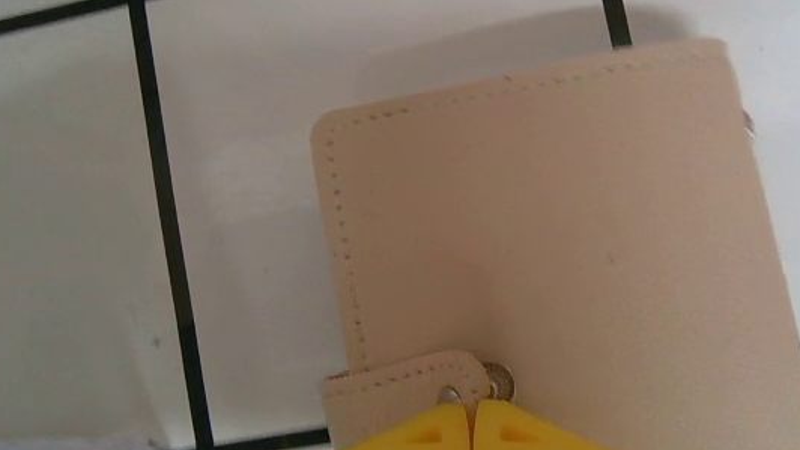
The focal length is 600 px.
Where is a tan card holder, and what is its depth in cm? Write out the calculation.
Location: (561, 225)
Opposite edges: (325, 397), (789, 300)
Size in the image = sqrt((789 - 325)^2 + (397 - 300)^2) = 474 px
Physical size: about 8.2 cm
Distance = focal length * physical size / size in the image = 600 * 8.2 / 474 = 10.4 cm
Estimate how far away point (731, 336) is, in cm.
10.1
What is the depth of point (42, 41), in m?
0.13
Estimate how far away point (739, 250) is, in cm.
10.3
